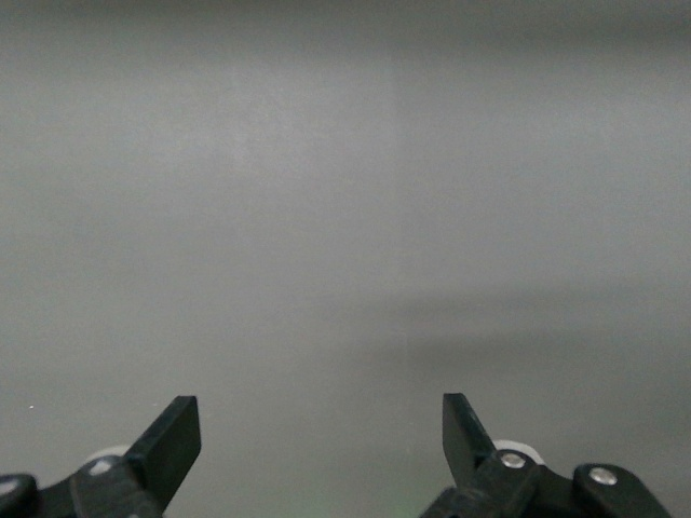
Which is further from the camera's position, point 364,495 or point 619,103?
point 364,495

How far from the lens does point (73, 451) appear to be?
0.643 meters

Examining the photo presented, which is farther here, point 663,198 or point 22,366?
point 22,366

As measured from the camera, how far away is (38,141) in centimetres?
56.7

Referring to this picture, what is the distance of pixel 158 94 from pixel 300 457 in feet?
1.846

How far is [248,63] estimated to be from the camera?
549 millimetres

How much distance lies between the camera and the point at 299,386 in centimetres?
62.4

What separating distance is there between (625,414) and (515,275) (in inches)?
11.06

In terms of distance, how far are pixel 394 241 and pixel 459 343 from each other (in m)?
0.179

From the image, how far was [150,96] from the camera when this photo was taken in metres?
0.556

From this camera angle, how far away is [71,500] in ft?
0.320

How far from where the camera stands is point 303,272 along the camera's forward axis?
0.595 meters

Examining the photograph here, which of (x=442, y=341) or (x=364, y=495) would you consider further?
(x=364, y=495)

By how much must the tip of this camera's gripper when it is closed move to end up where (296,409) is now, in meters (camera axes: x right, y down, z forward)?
(-0.069, 0.158, 0.466)

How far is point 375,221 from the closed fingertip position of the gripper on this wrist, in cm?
43.7

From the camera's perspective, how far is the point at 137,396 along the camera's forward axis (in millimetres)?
629

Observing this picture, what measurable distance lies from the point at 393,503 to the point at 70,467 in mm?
508

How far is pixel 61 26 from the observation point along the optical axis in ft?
1.779

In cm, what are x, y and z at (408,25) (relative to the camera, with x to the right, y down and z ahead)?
(7.8, -31.0, 54.0)

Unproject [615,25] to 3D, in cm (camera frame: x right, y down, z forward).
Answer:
(34.7, -31.0, 54.0)

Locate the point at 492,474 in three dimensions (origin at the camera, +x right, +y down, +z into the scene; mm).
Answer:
(35, 52, 102)

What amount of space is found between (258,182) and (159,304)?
23.0cm

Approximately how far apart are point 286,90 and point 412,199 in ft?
0.732

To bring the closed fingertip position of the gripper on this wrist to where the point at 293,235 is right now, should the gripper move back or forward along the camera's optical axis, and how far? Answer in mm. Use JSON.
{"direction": "forward", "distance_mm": 422}

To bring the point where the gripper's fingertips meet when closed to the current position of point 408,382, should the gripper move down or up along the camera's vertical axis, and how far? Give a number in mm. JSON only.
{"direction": "down", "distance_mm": 114}
